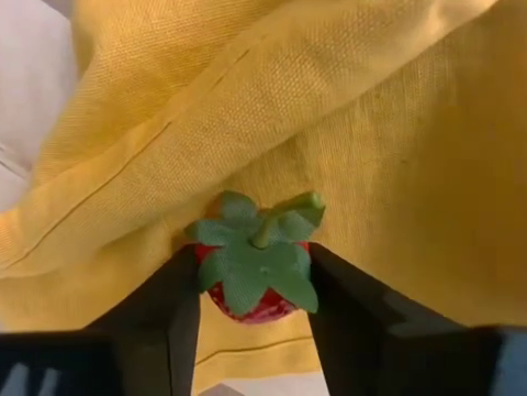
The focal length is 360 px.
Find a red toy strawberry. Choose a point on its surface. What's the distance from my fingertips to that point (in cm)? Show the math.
Where the fingertips would meet: pixel (255, 259), depth ≈ 10.9 cm
Red toy strawberry: pixel (253, 253), depth ≈ 9.5 cm
Ahead = object depth − fingertip depth = 9.5 − 10.9 = -1.4 cm
Right of the fingertips ≈ -0.2 cm
Down from the fingertips ≈ -0.4 cm
Total distance = √(ahead² + right² + down²) = √((-1.4)² + (-0.2)² + (-0.4)²) = 1.5 cm
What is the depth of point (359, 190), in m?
0.102
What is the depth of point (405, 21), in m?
0.058
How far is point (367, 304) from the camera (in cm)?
6.8
